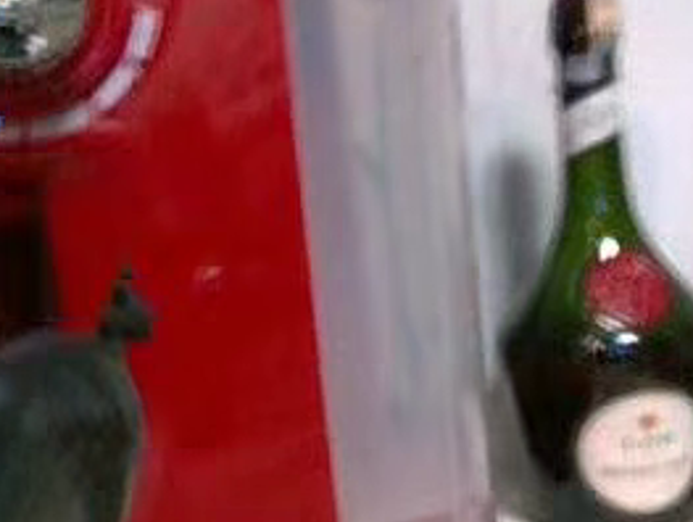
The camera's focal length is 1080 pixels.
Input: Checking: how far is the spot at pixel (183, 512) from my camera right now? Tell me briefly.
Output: The camera is 0.304 m from the spot at pixel (183, 512).
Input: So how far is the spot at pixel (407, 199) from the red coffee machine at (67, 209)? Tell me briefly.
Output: They're about 0.099 m apart.
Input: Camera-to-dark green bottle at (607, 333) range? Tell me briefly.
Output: 0.455 m.
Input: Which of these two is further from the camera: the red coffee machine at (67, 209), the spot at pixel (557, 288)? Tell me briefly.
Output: Farther: the spot at pixel (557, 288)
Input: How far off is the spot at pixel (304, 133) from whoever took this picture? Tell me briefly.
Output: Estimated at 0.300 m.
